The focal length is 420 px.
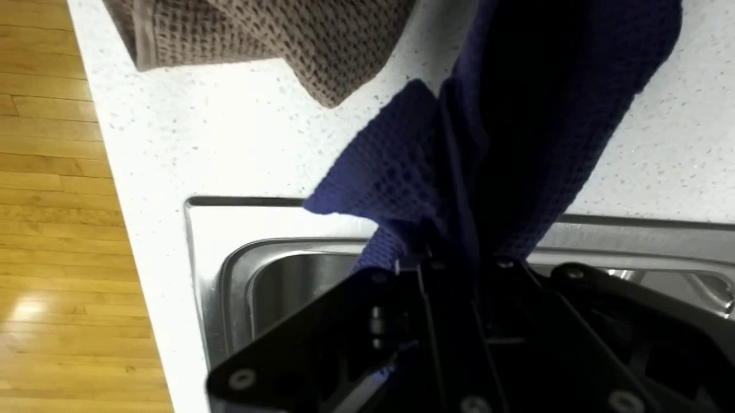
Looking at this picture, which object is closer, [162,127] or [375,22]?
[375,22]

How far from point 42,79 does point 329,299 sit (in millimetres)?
1366

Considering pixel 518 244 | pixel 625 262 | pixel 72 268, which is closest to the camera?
pixel 518 244

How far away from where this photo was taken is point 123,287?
1.511 m

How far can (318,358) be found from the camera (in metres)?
0.096

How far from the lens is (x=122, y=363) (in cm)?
173.9

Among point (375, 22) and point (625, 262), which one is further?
point (625, 262)

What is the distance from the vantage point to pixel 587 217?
306 millimetres

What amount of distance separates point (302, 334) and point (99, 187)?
1.449 metres

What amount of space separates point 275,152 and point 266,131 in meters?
0.015

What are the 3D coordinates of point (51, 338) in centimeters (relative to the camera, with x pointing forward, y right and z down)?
(164.7, -125.6, 53.9)

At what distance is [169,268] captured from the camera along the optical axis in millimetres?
318

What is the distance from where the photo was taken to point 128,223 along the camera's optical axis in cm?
29.5

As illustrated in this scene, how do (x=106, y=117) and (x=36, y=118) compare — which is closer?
(x=106, y=117)

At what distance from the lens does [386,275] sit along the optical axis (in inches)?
4.82

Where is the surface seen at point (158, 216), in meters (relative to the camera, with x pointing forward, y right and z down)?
(0.292, -0.148, 0.010)

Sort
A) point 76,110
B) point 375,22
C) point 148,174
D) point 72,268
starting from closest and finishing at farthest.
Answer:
point 375,22, point 148,174, point 76,110, point 72,268

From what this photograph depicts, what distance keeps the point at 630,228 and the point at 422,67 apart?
7.89 inches

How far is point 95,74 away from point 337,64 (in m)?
0.154

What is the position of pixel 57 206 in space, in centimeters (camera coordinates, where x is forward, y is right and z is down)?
(132.2, -98.9, 1.4)

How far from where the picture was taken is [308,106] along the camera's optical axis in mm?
253

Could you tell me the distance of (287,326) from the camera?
9.9cm

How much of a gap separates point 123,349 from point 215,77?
183.8 centimetres
